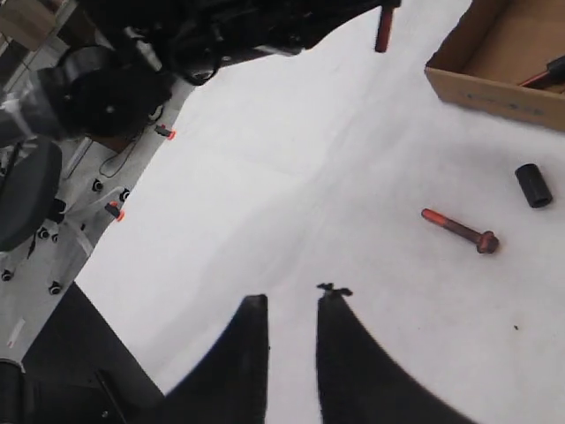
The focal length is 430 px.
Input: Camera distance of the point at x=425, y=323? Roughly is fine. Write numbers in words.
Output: Thirty-eight centimetres
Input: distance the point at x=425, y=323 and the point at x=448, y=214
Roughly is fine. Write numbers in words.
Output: Ten centimetres
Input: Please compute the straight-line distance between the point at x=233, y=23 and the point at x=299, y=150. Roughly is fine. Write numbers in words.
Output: Twenty-nine centimetres
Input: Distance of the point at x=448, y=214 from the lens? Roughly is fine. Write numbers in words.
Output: Forty-one centimetres
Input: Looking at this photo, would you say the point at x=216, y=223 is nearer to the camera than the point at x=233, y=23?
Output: Nope
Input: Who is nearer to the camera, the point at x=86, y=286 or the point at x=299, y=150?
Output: The point at x=299, y=150
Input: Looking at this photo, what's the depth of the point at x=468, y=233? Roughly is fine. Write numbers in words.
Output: Thirty-eight centimetres
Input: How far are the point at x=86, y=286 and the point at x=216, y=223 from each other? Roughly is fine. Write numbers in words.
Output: Twenty-eight centimetres
